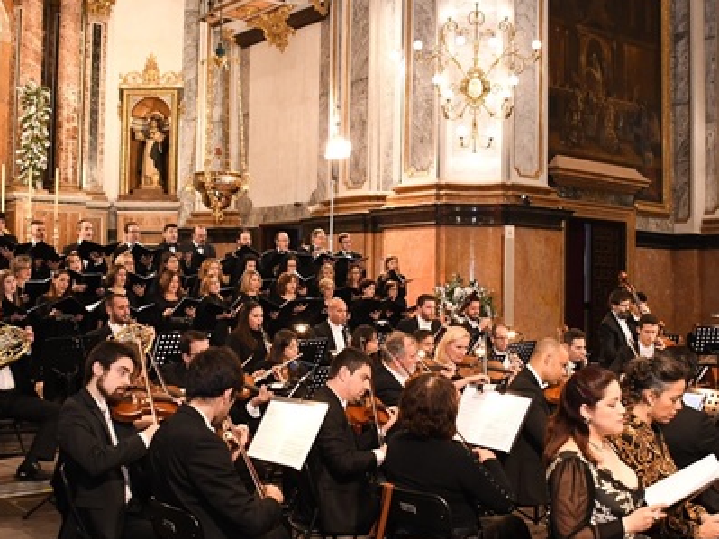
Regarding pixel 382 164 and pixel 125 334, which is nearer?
pixel 125 334

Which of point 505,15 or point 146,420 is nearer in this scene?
point 146,420

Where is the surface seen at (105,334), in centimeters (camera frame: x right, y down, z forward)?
(-233, 60, 850)

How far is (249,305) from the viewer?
8.89m

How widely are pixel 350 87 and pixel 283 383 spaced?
29.0ft

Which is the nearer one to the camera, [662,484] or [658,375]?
[662,484]

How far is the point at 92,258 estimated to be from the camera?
36.9 feet

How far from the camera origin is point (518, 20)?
13423 mm

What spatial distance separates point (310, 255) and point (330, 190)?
268 cm

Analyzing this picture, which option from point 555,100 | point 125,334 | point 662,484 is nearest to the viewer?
point 662,484

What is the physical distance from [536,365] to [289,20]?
39.0ft

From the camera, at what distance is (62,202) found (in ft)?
59.1

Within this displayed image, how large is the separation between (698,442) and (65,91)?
1642 cm

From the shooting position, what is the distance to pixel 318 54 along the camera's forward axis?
52.9 ft

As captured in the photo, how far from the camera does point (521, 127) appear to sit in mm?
13373

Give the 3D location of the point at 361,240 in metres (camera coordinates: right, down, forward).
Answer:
(0.03, -0.44, 14.09)

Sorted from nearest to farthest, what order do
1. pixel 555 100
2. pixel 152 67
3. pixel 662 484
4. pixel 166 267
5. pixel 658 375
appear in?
pixel 662 484, pixel 658 375, pixel 166 267, pixel 555 100, pixel 152 67

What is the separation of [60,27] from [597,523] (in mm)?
17510

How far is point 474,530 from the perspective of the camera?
431 centimetres

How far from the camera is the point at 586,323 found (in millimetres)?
15551

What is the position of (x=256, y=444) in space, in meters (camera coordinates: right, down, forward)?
(-0.54, 0.92, 4.76)

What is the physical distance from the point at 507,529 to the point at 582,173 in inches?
429

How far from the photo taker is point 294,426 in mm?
4628
